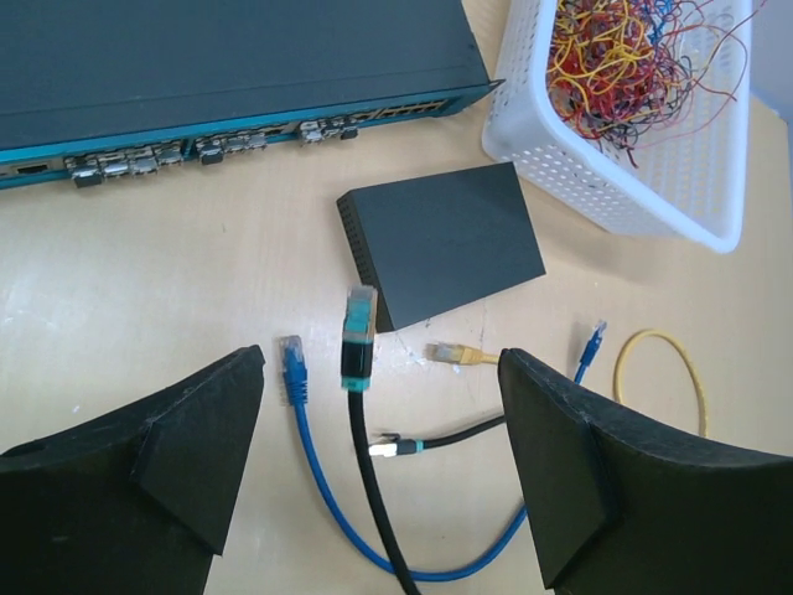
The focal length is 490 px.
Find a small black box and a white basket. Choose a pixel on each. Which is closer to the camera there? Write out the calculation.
Small black box: pixel (444, 241), depth ≈ 35.5 cm
White basket: pixel (687, 186), depth ≈ 46.4 cm
Comparison: 35.5 < 46.4
Closer to the camera: small black box
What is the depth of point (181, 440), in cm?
9.5
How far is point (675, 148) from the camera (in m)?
0.485
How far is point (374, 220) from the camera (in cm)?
32.7
